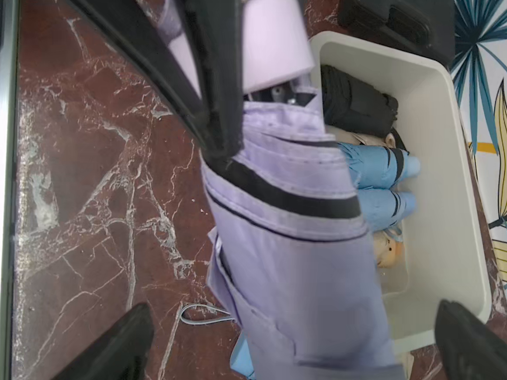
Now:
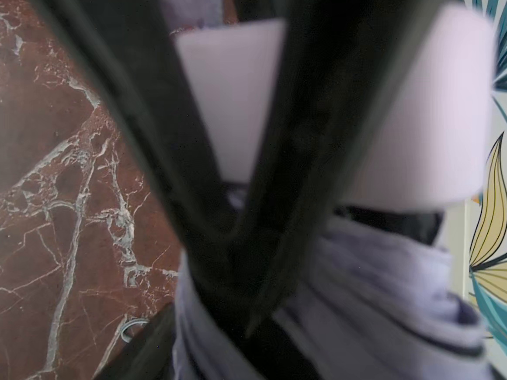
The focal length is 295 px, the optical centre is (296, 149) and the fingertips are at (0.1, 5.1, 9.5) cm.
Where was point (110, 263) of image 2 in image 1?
[161, 261]
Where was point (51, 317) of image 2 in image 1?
[124, 310]
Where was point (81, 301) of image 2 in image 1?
[144, 295]
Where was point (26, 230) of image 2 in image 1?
[94, 245]
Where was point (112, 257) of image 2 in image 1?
[161, 256]
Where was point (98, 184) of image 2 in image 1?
[140, 200]
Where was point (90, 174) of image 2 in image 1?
[133, 193]
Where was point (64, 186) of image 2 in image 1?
[115, 206]
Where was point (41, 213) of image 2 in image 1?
[102, 230]
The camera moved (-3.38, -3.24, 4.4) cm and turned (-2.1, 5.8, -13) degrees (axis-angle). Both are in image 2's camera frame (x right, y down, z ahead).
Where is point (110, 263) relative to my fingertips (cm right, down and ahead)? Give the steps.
Same point in image 1: (161, 261)
Lens distortion: small
With the camera's turn undone = (161, 261) rotated by (2.1, -5.8, 13) degrees = (103, 217)
Parallax in y = 217 - 263 = -46 px
Pixels from centre = 217 - 149 = 68 px
Depth = (focal length * move down - pixels from centre * move ahead) / parallax = (295 * (-3.24) - 68 * 4.4) / (-46) = (-955.8 - 299.2) / (-46) = -1255 / (-46) = 27.3 cm
Right of the camera ~ -17.2 cm
Down from the camera ~ 9.9 cm
From the fingertips = (right, down, depth) - fingertips = (-17.2, 9.9, 27.3) - (0.1, 5.1, 9.5) = (-17.3, 4.8, 17.8) cm
Between the fingers? no
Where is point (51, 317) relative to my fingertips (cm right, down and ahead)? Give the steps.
Same point in image 1: (124, 310)
Lens distortion: small
With the camera's turn undone = (124, 310) rotated by (2.1, -5.8, 13) degrees = (52, 259)
Parallax in y = 259 - 317 = -58 px
Pixels from centre = 259 - 149 = 110 px
Depth = (focal length * move down - pixels from centre * move ahead) / parallax = (295 * (-3.24) - 110 * 4.4) / (-58) = (-955.8 - 484) / (-58) = -1439.8 / (-58) = 24.8 cm
Right of the camera ~ -20.7 cm
Down from the camera ~ 13.2 cm
From the fingertips = (right, down, depth) - fingertips = (-20.7, 13.2, 24.8) - (0.1, 5.1, 9.5) = (-20.8, 8.1, 15.3) cm
Between the fingers? no
